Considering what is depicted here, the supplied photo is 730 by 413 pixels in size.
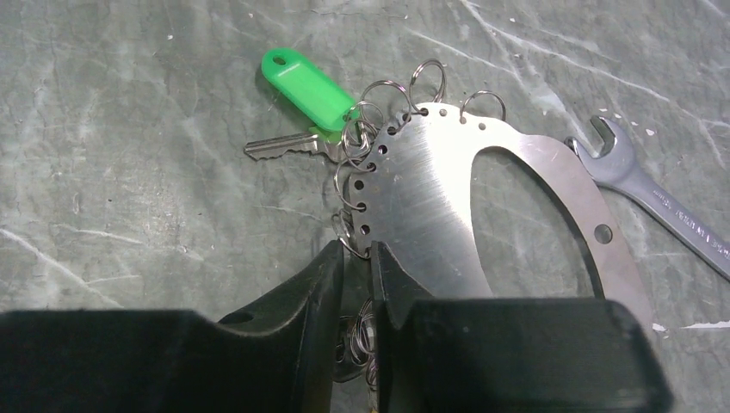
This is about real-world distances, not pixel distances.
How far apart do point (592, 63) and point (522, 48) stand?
4.2 centimetres

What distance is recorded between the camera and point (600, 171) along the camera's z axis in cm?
18.3

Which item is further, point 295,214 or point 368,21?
point 368,21

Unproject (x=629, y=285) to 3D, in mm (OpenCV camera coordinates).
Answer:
(124, 39, 178)

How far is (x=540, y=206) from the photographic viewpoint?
0.179 metres

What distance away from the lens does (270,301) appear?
8.6 cm

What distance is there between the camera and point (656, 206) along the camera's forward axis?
0.613 ft

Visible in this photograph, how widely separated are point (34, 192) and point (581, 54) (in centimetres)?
25.9

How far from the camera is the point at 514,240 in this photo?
174 millimetres

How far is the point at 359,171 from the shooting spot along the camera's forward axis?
0.163 meters

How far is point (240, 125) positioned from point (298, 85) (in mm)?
30

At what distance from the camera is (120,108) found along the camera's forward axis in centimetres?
15.1

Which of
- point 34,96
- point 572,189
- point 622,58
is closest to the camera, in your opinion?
point 34,96

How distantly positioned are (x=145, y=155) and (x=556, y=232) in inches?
7.30

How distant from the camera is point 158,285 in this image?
0.143 metres

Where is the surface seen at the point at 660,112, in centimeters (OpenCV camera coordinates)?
(15.8, -5.1, 20.2)

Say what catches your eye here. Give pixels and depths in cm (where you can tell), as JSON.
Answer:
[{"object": "green plastic tag", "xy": [306, 86], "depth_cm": 15.9}, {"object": "keyring", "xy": [484, 92]}]

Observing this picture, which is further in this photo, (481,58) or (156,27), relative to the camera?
(481,58)
